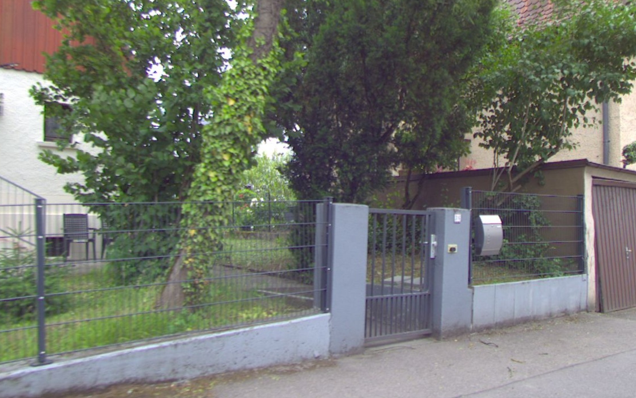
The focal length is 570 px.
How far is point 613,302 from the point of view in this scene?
827 cm

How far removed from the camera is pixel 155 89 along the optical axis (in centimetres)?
719

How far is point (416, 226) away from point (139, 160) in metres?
3.78

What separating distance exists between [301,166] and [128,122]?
259cm

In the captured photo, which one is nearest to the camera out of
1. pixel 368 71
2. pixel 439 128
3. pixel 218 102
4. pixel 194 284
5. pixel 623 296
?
pixel 218 102

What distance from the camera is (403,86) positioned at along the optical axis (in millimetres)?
7531

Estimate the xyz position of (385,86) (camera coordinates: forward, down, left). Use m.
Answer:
(8.75, -1.67, -1.03)

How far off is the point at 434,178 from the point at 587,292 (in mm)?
3309

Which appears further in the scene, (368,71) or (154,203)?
(368,71)

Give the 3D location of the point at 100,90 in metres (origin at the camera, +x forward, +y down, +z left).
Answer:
(7.13, -1.32, 2.74)

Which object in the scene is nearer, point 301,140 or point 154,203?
point 154,203

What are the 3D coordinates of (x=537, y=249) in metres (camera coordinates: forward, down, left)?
(8.46, 0.72, -3.25)

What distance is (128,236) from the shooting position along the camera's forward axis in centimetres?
706

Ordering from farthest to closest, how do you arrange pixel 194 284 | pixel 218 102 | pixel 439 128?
pixel 439 128 → pixel 194 284 → pixel 218 102

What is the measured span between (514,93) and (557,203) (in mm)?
1871

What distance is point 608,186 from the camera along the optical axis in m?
8.62

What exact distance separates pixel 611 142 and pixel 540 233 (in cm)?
438

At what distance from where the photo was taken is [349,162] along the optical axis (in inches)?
324

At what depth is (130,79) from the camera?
25.2 ft

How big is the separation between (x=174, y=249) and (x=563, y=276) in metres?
5.51

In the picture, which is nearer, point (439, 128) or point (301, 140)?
point (439, 128)

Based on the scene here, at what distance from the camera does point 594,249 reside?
8.15 meters

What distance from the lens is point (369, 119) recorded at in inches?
335
